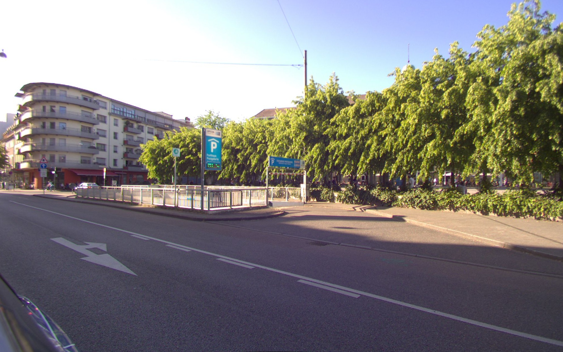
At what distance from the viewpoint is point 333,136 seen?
743 inches

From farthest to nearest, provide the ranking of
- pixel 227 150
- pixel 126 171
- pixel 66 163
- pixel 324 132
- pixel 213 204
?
pixel 126 171
pixel 66 163
pixel 227 150
pixel 324 132
pixel 213 204

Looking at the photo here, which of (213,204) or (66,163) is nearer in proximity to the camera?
(213,204)

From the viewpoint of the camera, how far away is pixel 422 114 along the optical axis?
13389 millimetres

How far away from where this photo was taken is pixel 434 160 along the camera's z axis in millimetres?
13365

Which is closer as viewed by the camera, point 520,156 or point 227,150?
point 520,156

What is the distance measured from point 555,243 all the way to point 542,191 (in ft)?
19.5

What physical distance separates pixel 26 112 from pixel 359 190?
6832 cm

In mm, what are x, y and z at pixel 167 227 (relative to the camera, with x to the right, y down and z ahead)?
(-3865, 1788, 10292)

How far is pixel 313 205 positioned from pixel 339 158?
333 cm

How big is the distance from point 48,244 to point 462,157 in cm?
1478

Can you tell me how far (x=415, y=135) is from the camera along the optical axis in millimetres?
14899

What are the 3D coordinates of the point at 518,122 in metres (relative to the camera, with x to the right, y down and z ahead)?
(8.53, -1.81, 10.33)

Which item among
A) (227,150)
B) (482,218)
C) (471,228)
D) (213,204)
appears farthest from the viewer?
(227,150)

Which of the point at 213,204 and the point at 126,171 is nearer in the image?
the point at 213,204

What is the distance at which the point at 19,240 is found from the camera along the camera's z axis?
24.5 ft

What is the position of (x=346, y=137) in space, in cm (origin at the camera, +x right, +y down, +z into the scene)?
(429, -229, 1815)

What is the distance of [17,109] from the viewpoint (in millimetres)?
57870

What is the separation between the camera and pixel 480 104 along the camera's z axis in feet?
38.5

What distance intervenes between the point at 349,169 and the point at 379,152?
256 cm

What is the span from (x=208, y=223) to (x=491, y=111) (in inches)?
469

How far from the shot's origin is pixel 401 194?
629 inches

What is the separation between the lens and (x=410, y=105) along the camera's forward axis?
1333 cm
